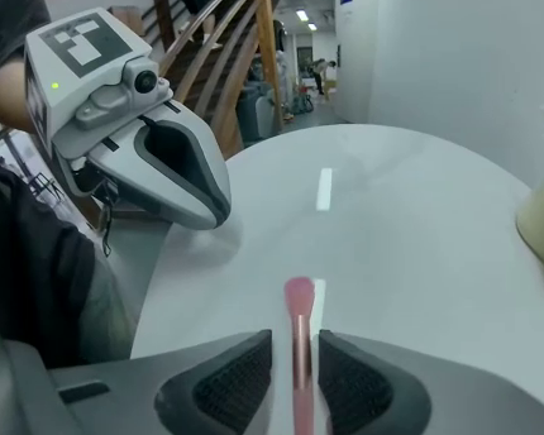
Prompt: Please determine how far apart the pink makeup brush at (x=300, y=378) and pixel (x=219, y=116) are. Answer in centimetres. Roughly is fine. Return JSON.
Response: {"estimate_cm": 157}

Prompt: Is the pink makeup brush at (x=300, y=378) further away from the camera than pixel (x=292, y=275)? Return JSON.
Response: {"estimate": false}

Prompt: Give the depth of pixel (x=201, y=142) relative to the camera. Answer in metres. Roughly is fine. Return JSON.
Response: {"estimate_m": 0.15}

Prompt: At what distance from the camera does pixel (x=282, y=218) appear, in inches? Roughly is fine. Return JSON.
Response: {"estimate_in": 7}

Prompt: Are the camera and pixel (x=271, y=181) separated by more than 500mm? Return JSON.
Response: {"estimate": false}

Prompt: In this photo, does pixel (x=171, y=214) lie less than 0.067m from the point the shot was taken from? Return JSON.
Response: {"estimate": false}

